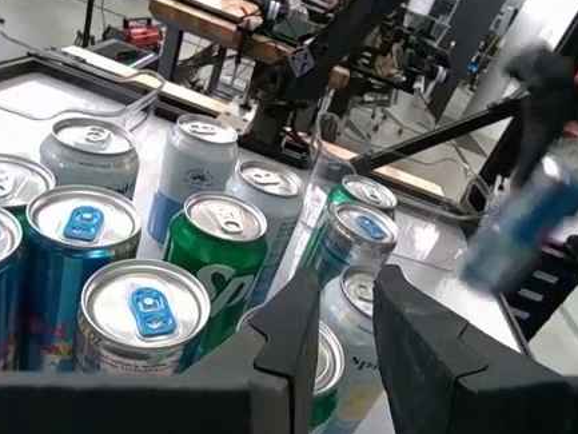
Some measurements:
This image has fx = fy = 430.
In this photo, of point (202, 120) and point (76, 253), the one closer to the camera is point (76, 253).
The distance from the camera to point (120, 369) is 17.2 cm.
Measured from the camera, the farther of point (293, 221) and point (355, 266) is point (293, 221).
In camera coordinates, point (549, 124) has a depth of 34.8 cm.
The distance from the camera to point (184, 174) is 38.6 cm.
